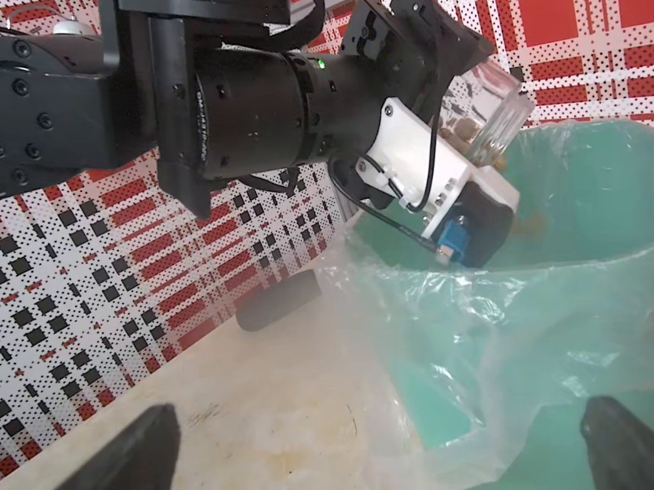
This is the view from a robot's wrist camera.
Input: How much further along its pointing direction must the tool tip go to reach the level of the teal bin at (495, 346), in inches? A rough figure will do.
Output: 4
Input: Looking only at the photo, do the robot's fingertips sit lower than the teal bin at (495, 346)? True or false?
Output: True
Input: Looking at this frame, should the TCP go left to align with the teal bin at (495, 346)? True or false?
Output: False
